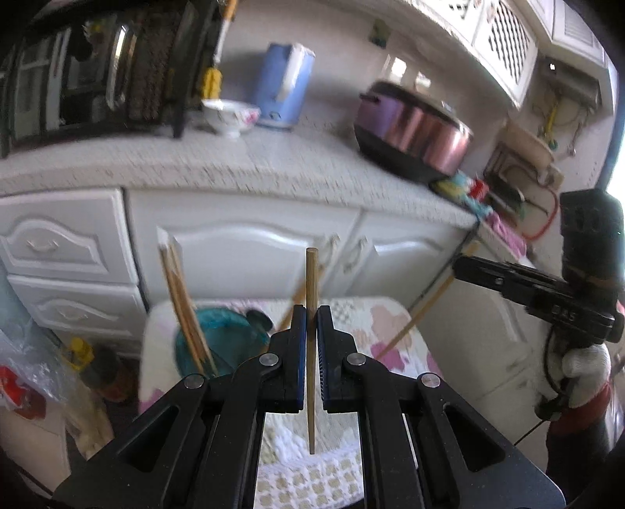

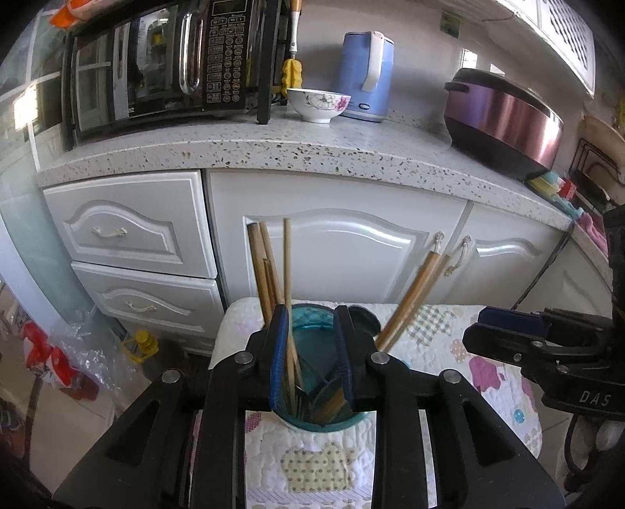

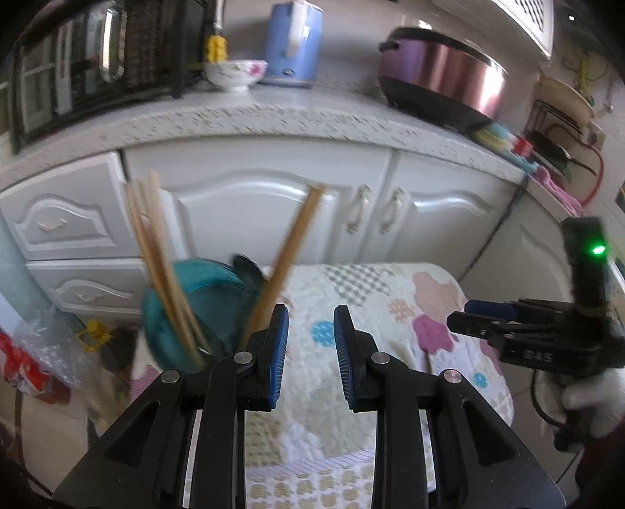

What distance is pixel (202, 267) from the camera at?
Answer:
It's about 21.9 centimetres away.
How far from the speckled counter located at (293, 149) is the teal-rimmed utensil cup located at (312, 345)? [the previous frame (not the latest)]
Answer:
~23.4 centimetres
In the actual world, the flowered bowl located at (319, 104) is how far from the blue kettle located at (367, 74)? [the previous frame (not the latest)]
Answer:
Around 17.5 centimetres, point to point.
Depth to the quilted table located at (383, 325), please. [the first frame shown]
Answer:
The camera is 51.7 centimetres from the quilted table located at (383, 325).
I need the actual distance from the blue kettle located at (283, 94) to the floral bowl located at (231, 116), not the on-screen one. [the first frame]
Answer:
Looks like 18.2 centimetres.
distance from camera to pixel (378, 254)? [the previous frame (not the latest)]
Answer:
I'd say 42.7 centimetres.
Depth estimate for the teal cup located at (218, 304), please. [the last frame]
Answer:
23.4 centimetres or so.
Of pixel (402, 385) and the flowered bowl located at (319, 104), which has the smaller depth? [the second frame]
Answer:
I'd say pixel (402, 385).
